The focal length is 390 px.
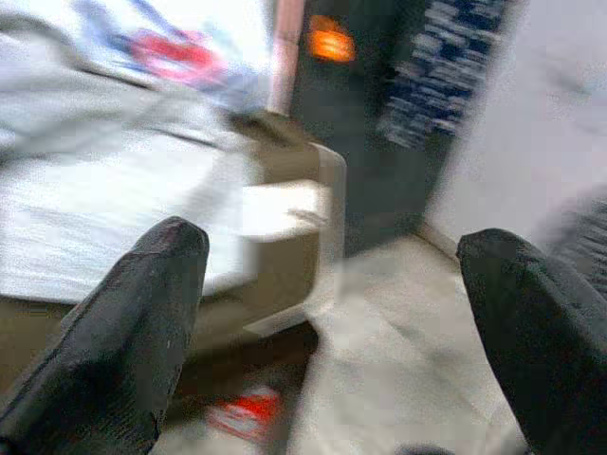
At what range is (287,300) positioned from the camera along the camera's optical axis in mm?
429

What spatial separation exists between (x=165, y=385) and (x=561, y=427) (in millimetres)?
71

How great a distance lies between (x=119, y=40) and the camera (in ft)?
1.158

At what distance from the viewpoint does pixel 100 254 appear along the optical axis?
0.261m

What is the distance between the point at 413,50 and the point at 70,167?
2.450 ft

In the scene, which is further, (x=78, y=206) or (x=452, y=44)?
(x=452, y=44)

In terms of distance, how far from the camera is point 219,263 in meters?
0.312

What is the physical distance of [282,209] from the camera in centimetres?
38.1

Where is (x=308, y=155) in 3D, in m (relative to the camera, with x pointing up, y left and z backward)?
(0.073, -0.006, -0.416)

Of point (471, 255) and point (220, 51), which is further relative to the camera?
point (220, 51)

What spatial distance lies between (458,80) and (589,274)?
79.2 centimetres

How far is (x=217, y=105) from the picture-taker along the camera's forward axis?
38.7cm

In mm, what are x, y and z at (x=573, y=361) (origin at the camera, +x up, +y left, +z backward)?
(-22, -44, -62)

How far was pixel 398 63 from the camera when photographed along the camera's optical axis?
0.839 m

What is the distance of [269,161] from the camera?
38.2 cm

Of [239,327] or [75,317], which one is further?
[239,327]

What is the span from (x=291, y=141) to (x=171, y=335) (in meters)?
0.393

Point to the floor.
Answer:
(380, 331)
